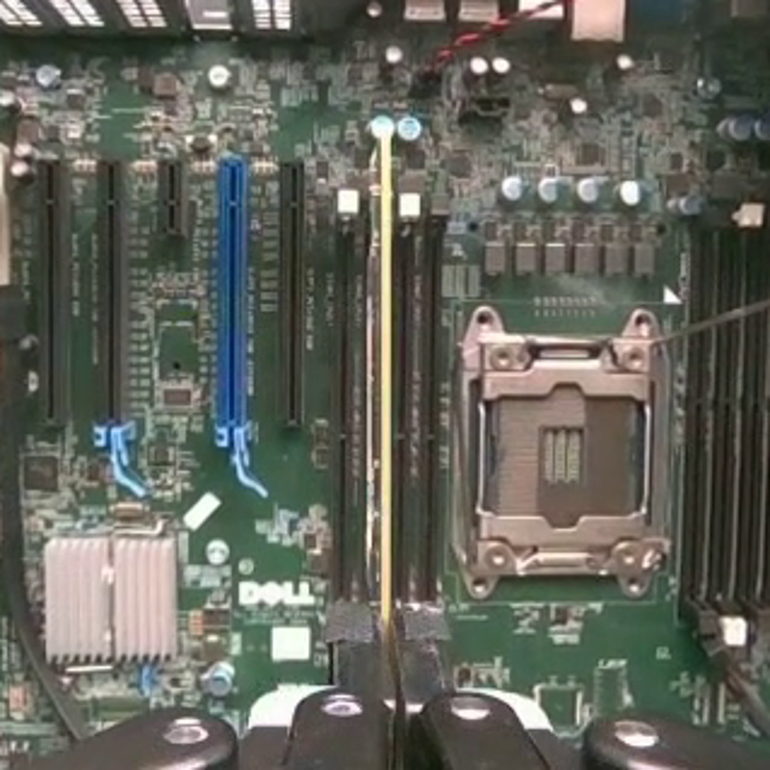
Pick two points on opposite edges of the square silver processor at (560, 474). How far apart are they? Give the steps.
Actual span ≈ 8.3 cm
Endpoints: (560, 339), (560, 575)
Span in the image = 575 - 339 = 236 px
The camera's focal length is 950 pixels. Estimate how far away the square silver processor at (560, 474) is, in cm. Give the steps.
Depth = focal length * actual span / span in the image = 950 * 8.3 / 236 = 33.4 cm
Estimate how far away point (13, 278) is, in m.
0.326
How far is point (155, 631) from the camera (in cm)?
32.8
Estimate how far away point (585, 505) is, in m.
0.334
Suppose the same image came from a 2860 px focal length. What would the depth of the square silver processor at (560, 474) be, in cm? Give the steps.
Depth = focal length * actual span / span in the image = 2860 * 8.3 / 236 = 100.6 cm
